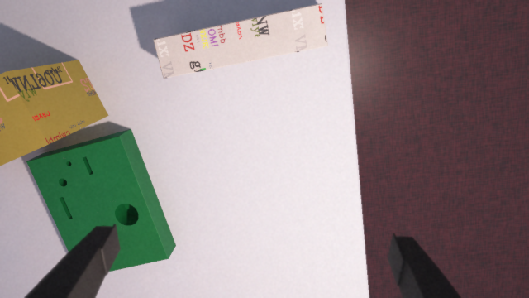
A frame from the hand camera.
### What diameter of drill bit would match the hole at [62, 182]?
0.9 cm

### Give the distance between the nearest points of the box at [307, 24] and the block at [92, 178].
8.0 cm

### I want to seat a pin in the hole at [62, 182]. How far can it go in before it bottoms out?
1.0 cm

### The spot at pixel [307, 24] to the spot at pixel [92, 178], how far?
25.4 cm

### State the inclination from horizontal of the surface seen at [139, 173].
89 degrees

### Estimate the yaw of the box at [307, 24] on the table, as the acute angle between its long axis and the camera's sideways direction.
11 degrees

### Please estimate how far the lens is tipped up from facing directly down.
18 degrees

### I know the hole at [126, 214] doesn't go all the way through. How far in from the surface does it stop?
2.3 cm

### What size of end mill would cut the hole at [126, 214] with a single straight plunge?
2.5 cm

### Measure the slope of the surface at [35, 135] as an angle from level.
0 degrees

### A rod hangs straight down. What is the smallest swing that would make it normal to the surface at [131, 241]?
0 degrees

